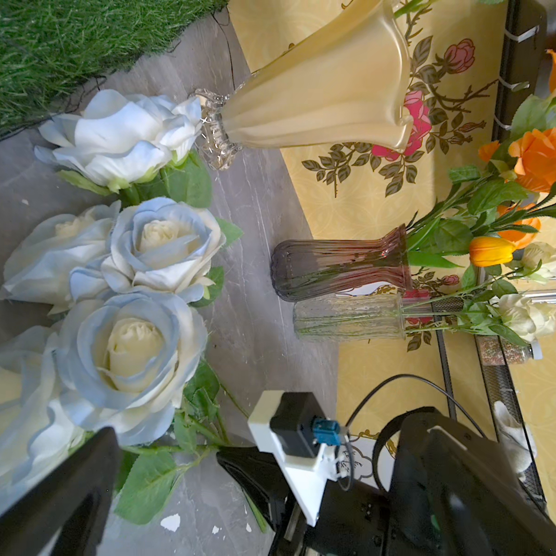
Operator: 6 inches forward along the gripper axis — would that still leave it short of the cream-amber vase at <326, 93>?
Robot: yes
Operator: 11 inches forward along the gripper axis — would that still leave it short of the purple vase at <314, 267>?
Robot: yes
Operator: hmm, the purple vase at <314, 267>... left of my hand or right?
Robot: right
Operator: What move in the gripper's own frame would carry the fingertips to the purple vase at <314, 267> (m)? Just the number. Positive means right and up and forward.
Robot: (0.080, -0.137, 0.390)
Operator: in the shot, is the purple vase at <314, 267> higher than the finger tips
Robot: yes
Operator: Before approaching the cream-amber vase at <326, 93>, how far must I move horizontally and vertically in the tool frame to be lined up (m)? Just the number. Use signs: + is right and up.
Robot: (0.058, 0.095)
